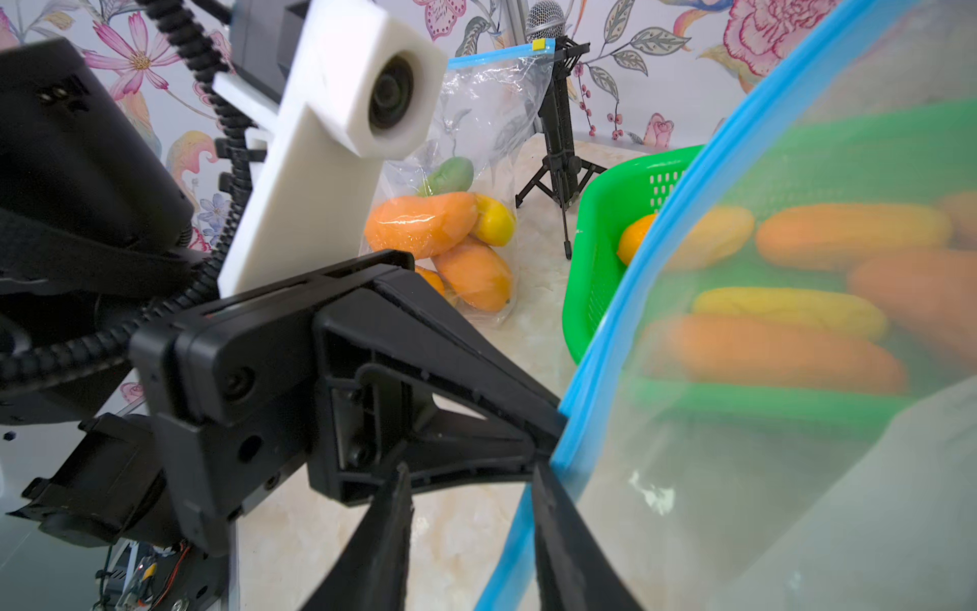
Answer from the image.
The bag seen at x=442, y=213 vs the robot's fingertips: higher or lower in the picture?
The bag seen at x=442, y=213 is higher in the picture.
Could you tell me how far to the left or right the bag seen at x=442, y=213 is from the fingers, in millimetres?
Approximately 39 mm left.
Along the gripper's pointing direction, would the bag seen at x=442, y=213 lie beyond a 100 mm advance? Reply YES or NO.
YES.
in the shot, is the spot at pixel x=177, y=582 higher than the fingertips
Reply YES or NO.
NO.
